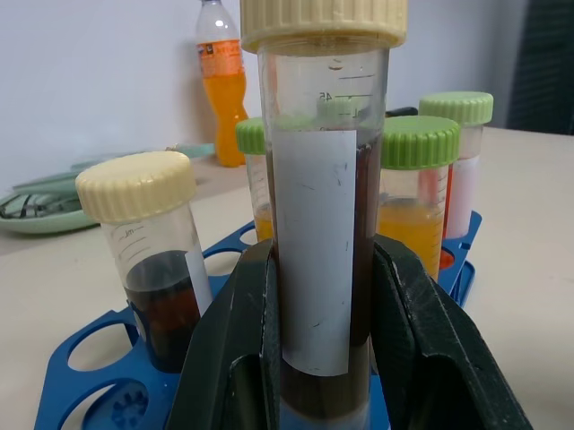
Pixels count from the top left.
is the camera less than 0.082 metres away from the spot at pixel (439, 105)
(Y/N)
N
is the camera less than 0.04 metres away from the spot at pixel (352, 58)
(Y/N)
N
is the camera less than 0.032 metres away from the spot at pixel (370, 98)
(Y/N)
N
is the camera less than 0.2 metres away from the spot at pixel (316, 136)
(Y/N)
Y
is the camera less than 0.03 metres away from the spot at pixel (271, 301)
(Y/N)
N
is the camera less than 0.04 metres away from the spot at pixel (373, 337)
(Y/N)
N
